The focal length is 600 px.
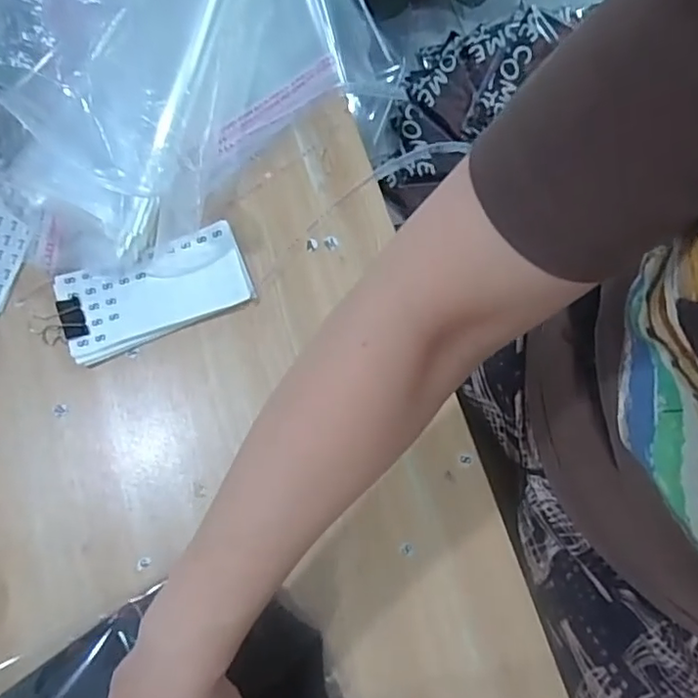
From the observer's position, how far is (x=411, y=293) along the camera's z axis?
0.225 meters

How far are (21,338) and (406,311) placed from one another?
362 millimetres

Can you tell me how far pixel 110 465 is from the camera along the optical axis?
1.443 feet

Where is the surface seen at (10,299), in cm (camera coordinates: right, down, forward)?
(-26.5, -3.9, 47.0)

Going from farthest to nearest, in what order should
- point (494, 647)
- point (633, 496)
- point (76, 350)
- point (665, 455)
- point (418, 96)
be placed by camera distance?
1. point (418, 96)
2. point (76, 350)
3. point (494, 647)
4. point (633, 496)
5. point (665, 455)

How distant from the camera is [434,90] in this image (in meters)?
1.300

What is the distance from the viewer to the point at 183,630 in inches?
10.98

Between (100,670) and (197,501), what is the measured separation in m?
0.121

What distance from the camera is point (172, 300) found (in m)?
0.460

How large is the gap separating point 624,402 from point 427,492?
0.526 ft

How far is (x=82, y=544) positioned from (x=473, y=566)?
274mm

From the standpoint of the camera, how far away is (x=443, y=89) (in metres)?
1.301

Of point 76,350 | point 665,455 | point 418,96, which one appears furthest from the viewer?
point 418,96

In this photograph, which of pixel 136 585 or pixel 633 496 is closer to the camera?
pixel 633 496

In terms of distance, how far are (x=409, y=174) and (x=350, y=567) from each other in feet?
3.311

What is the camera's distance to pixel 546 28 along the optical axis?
4.144ft

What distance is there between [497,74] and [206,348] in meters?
1.081

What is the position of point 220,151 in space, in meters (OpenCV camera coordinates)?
(-0.106, -0.163, 0.496)

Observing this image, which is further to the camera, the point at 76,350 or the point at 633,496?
the point at 76,350

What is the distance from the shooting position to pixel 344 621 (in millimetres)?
407

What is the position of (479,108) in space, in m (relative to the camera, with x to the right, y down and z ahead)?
(0.277, -0.511, 1.274)

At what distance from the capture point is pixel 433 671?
1.317ft

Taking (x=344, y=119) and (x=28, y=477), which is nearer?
(x=28, y=477)
